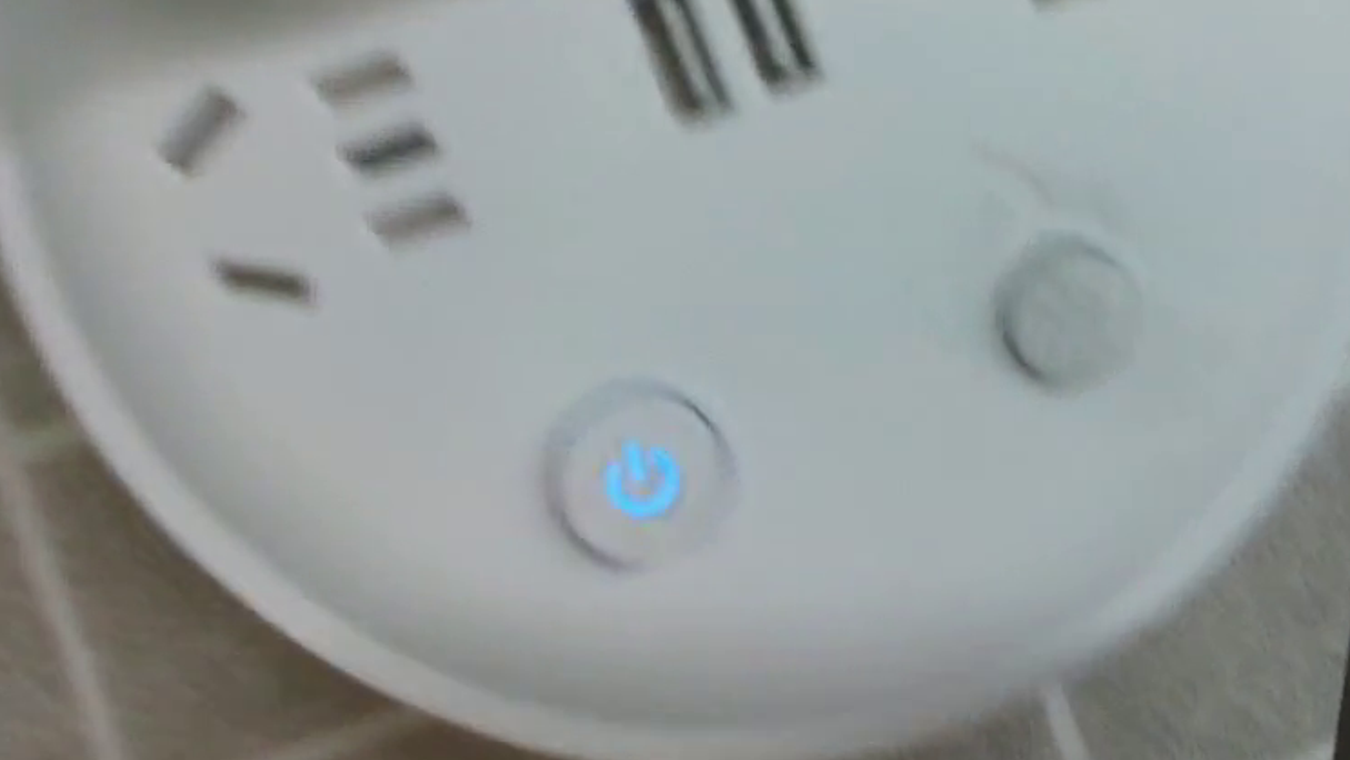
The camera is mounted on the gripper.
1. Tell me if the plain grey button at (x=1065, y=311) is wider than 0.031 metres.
No
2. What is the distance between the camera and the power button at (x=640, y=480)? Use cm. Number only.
15.4
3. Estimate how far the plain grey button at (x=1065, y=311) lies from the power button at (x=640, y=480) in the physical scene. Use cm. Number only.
4.4
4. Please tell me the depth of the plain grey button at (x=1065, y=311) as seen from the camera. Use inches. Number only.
6.2
